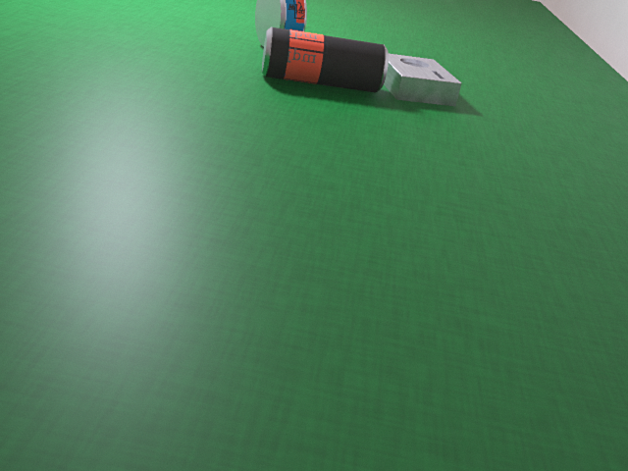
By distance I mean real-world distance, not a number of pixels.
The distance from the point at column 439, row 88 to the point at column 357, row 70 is 3.9 inches.
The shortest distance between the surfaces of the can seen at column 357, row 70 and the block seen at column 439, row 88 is 0.6 inches.
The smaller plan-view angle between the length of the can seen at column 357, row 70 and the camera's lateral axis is 5°.
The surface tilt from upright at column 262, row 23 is 0°.
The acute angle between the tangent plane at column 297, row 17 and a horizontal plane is 77°.
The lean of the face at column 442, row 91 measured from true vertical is 0°.
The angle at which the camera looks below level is 28°.
